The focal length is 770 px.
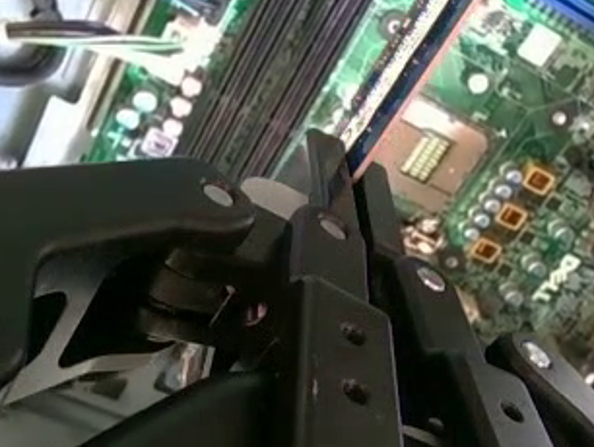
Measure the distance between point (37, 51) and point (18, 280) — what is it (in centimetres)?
23.5

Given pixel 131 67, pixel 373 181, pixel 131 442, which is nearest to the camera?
pixel 131 442

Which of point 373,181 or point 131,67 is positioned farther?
point 131,67

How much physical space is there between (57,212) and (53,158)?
23.0cm

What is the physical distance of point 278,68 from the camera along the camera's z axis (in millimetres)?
279

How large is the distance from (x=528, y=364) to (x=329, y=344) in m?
0.040

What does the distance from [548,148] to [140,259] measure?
237 millimetres

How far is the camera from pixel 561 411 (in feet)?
0.351

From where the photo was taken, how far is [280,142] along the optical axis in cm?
29.4

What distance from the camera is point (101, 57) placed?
28.8 cm

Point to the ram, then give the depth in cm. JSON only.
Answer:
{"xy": [449, 6], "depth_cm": 15.1}

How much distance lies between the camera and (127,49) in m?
0.237

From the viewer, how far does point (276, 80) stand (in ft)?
0.922

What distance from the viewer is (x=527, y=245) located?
32.5 centimetres

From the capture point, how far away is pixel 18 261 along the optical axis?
0.257 feet

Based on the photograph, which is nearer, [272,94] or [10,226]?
[10,226]

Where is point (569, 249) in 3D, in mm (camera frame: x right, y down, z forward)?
(117, 11, 327)

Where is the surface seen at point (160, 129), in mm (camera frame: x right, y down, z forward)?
(-51, -35, 287)
